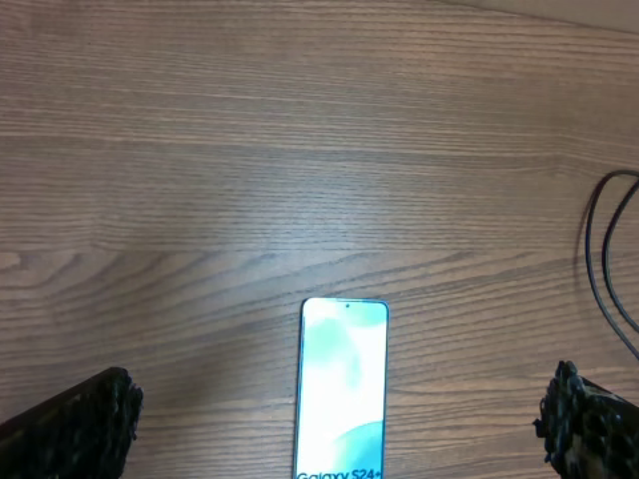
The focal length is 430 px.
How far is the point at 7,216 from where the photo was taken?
0.334m

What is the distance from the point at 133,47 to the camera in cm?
36.6

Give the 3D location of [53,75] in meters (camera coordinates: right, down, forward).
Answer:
(-0.208, -0.129, 0.352)

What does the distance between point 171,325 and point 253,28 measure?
0.870 ft

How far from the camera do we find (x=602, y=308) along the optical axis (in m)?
0.421

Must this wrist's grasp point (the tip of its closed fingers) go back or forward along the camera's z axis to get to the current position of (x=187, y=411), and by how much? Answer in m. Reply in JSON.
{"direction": "forward", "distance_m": 0.248}

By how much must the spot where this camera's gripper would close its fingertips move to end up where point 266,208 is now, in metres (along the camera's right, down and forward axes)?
(-0.049, -0.060, 0.278)

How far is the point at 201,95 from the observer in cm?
37.3

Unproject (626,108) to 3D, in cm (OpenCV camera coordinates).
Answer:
(34.9, -14.9, 46.6)

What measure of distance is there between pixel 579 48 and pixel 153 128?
0.454 meters

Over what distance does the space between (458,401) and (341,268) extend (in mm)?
164

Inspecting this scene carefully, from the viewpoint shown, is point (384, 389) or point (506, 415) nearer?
point (384, 389)

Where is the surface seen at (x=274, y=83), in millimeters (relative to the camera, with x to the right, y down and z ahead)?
(-39, -139, 387)

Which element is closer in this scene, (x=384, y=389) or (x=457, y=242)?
(x=384, y=389)

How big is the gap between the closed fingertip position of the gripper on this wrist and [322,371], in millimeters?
274

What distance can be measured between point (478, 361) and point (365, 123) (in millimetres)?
246

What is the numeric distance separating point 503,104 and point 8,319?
0.472 meters

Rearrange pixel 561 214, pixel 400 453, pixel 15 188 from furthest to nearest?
1. pixel 561 214
2. pixel 400 453
3. pixel 15 188

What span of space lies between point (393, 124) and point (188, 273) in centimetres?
22.7

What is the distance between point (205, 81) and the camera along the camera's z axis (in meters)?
0.375

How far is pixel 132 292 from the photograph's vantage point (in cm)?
34.5

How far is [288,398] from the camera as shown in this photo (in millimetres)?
359

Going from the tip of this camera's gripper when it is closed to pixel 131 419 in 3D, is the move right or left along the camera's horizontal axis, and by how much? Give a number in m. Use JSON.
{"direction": "left", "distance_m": 0.047}

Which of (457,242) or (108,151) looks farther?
(457,242)

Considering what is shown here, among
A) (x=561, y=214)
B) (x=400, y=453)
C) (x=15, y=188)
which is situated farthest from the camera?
(x=561, y=214)

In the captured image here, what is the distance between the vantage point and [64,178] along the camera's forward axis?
0.345m

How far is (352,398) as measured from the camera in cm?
36.0
